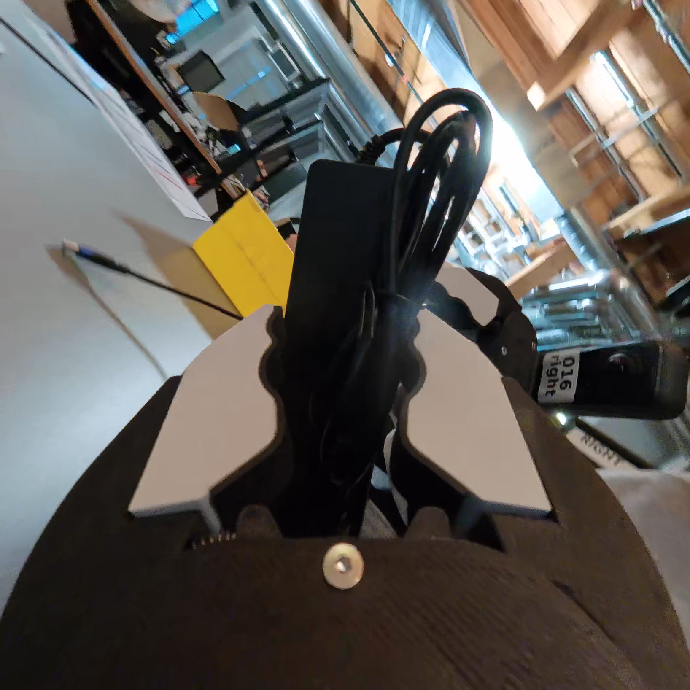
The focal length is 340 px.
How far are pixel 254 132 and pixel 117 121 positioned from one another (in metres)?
0.69

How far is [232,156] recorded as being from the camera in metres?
3.40

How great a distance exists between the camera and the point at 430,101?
9.2cm

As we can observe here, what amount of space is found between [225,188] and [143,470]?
11.228 ft

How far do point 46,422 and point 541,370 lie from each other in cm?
28.6

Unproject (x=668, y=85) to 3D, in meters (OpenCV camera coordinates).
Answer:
(2.116, -1.704, 2.144)

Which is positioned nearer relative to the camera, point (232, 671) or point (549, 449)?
point (232, 671)

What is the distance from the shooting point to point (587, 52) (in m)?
2.14

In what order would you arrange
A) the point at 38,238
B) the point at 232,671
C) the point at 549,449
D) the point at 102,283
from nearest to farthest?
the point at 232,671 → the point at 549,449 → the point at 38,238 → the point at 102,283

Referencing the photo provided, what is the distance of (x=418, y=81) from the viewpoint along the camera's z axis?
387.9 centimetres

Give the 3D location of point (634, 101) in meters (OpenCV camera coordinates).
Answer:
(2.012, -1.696, 2.279)

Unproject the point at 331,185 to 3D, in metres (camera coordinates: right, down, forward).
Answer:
(-0.004, -0.051, 0.106)

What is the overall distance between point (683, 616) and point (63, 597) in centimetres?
35.6

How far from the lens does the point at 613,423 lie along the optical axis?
2.86 metres

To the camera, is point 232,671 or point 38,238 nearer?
point 232,671

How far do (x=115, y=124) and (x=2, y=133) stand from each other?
349 mm

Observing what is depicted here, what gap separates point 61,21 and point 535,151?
2994mm

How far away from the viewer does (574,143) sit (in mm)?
2849

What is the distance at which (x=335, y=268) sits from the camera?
0.11 metres

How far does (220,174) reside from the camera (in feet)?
3.73

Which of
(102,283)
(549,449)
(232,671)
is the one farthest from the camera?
(102,283)

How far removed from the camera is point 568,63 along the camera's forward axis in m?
2.21

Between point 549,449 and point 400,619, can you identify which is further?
point 549,449
